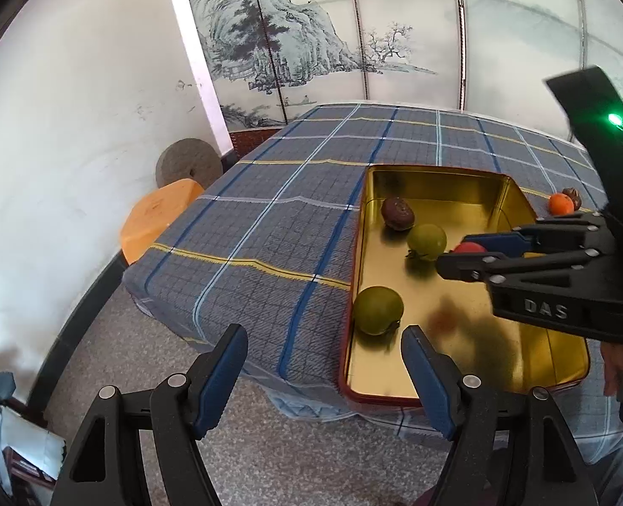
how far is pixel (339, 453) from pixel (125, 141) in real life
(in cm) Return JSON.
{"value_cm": 169.4}
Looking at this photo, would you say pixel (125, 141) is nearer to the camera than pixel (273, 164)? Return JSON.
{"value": false}
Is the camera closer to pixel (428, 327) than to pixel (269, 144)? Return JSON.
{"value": true}
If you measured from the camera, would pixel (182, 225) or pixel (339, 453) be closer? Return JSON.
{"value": "pixel (182, 225)"}
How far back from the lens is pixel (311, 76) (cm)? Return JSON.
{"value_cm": 111.4}
